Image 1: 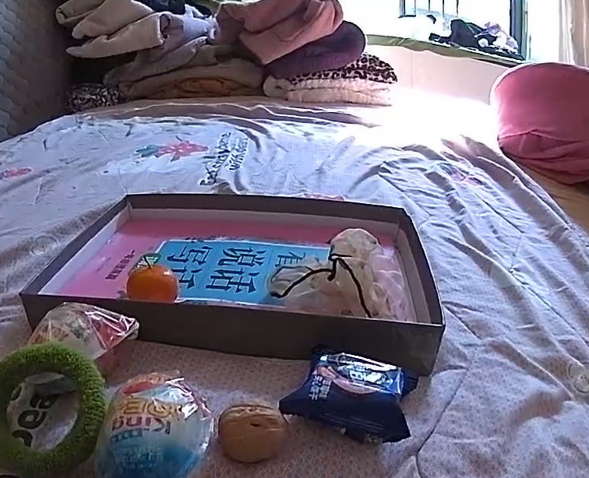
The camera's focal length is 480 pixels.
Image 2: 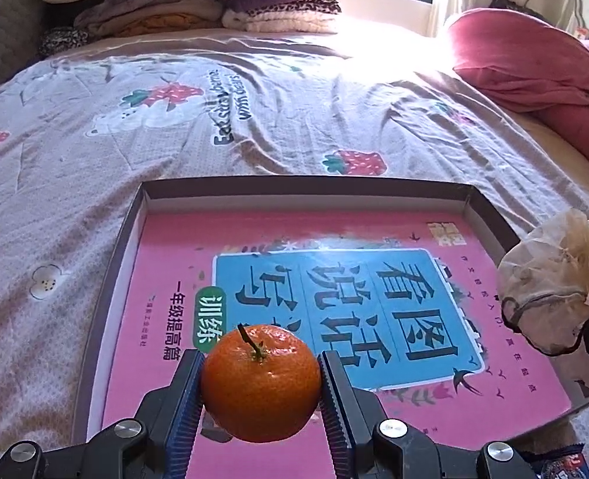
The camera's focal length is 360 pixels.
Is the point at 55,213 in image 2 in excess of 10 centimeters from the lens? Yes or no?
yes
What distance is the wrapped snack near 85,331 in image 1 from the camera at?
25.2 centimeters
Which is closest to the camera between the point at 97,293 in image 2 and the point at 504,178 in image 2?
the point at 97,293 in image 2
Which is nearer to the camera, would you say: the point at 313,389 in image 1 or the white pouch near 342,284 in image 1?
the point at 313,389 in image 1
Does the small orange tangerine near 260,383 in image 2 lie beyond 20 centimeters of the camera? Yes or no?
no
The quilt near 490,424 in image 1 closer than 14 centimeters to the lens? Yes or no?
no
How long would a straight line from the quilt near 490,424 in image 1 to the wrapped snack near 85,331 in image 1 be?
24.7 centimeters
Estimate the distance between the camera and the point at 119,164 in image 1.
69.9 centimeters
